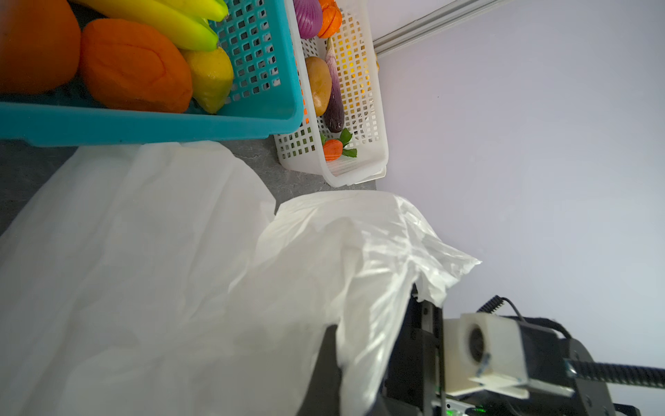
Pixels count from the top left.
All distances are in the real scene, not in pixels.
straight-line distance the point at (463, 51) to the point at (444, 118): 0.163 metres.
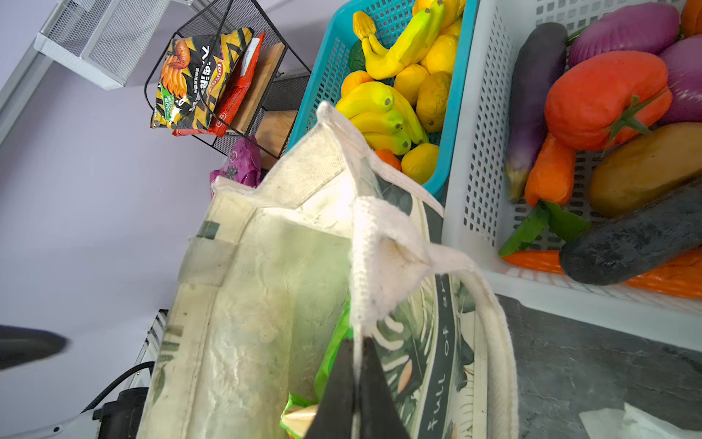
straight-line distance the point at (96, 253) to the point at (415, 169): 0.744 metres.
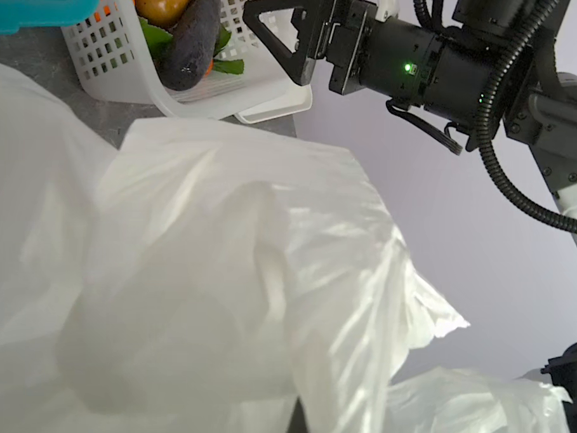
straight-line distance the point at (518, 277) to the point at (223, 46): 0.590 metres.
